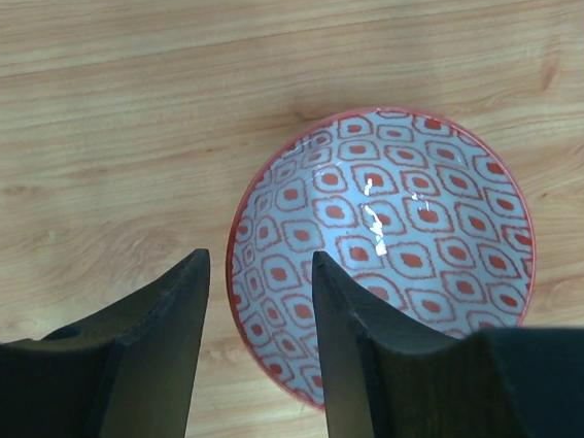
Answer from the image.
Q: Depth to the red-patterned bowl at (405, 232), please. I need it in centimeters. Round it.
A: Around 19 cm
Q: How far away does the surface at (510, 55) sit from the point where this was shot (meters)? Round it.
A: Around 0.20 m
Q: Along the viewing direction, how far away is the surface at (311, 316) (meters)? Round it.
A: Around 0.17 m
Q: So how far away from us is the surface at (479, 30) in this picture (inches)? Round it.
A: Around 8 in
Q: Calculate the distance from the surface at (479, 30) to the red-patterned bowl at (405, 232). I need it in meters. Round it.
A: Around 0.11 m
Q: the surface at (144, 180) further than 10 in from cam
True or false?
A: False
